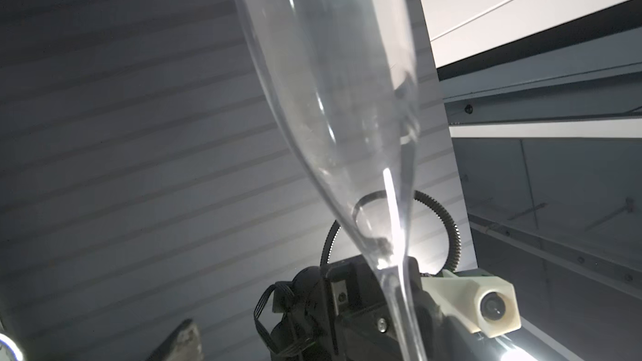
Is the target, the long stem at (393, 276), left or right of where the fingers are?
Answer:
right
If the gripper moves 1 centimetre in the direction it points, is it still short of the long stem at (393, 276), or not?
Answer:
yes
